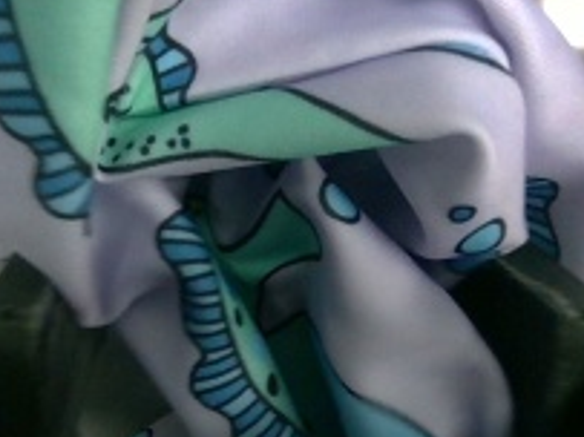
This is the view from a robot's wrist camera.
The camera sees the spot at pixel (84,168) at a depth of 61 mm.
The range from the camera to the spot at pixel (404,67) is 62 mm.
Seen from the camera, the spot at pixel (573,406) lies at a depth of 73 mm.
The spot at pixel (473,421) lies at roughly 76 mm from the camera.
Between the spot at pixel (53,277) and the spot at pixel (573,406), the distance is 60 mm.
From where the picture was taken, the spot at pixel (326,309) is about 75 mm away.
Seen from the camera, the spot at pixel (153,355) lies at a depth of 73 mm.
